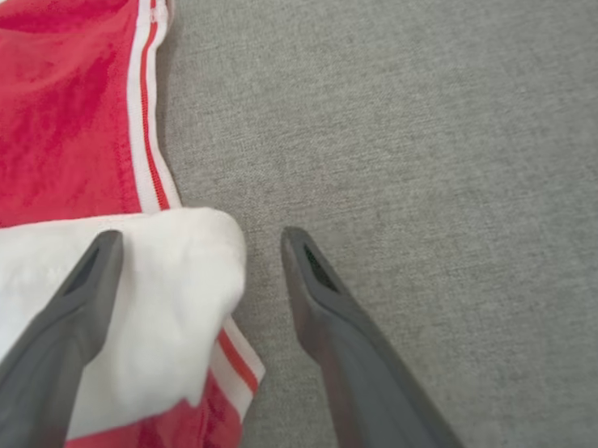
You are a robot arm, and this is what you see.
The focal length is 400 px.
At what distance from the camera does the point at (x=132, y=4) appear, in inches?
around 6.4 inches

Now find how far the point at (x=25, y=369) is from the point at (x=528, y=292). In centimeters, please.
around 12.7 centimeters

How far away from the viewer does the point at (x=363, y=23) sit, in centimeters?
around 16.5 centimeters

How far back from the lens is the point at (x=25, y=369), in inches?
around 2.3 inches

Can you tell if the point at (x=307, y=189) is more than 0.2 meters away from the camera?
no

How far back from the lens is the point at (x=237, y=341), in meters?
around 0.117 meters

